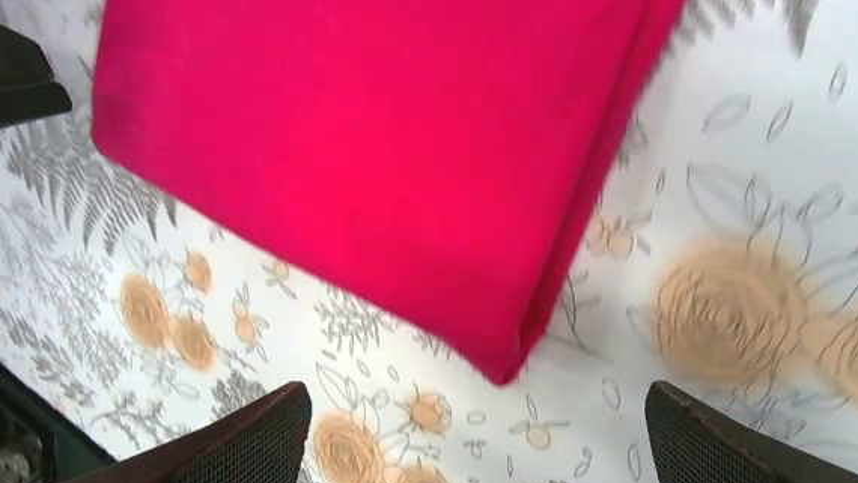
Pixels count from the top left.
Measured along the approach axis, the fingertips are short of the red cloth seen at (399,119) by 8.7 cm.
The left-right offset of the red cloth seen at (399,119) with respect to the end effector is 2.5 cm to the left.
